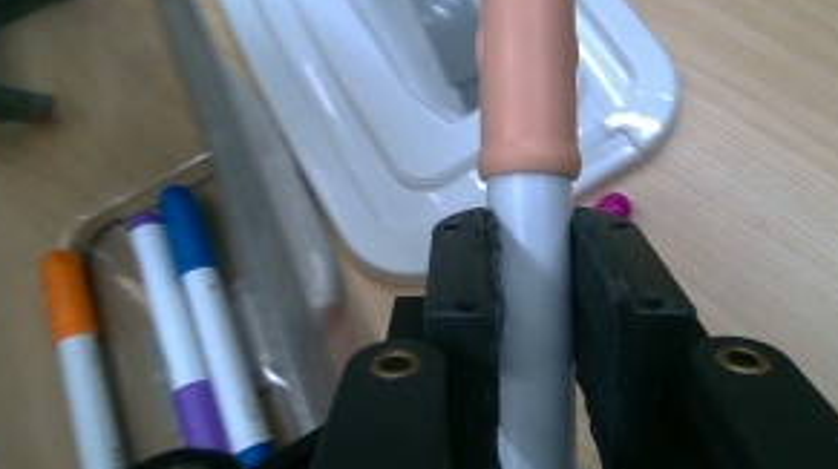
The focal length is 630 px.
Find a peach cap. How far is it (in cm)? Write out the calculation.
Position in the image: (528, 73)
Edge pixels: (479, 44), (577, 44)
Apparent span = 577 - 479 = 98 px
Real span ≈ 1.5 cm
Distance from the camera = focal length * real span / apparent span = 630 * 1.5 / 98 = 9.6 cm
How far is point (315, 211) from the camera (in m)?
0.29
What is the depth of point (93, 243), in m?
0.31
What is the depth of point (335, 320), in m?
0.26
